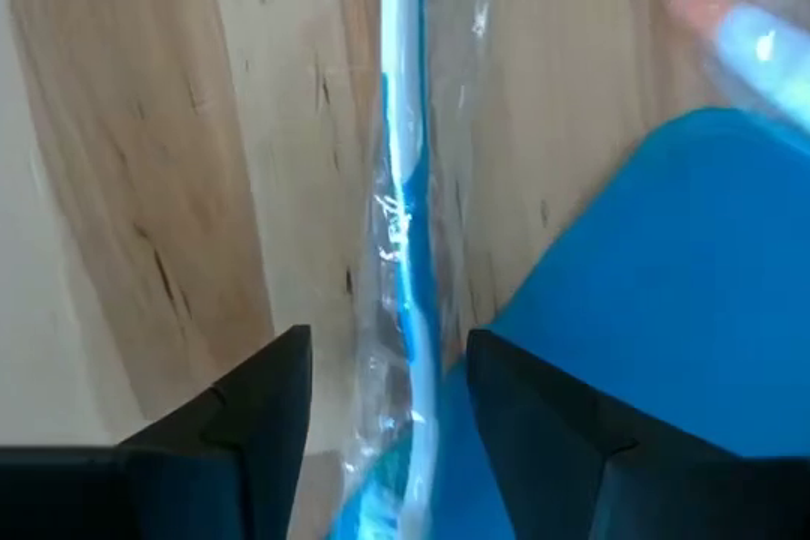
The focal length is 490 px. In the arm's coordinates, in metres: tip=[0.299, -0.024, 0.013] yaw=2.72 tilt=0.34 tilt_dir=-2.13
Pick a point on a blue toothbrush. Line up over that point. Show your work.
Blue toothbrush: at (401, 257)
Going straight down, the gripper lands at: (391, 354)
Offset right in the picture ≈ 0.002 m
Offset up in the picture ≈ 0.023 m
Picture right, in the arm's axes = (cos(yaw), sin(yaw)) = (cos(2.72), sin(2.72)) = (-0.912, 0.409)
Picture up, in the arm's axes = (-sin(yaw), cos(yaw)) = (-0.409, -0.912)
Move = offset right × picture right + offset up × picture up = 0.002 × (-0.912, 0.409) + 0.023 × (-0.409, -0.912) = (-0.011, -0.020) m
Goal = tip + move = (0.299, -0.024) + (-0.011, -0.020) = (0.288, -0.044) m
Length of the move = √((-0.011)² + (-0.020)²) = 0.023 m
Lined up already (within 0.02 m)? 0.023 ≥ 0.02, so no
